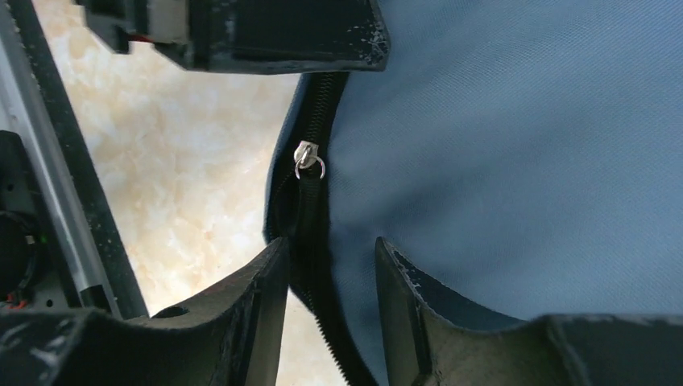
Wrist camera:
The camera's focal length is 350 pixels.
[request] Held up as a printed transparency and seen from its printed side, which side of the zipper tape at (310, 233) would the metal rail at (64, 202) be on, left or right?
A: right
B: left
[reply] B
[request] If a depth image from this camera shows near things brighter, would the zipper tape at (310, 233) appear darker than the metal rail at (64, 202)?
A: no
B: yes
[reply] A
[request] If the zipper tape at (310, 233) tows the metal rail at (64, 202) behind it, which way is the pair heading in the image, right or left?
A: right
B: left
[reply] A
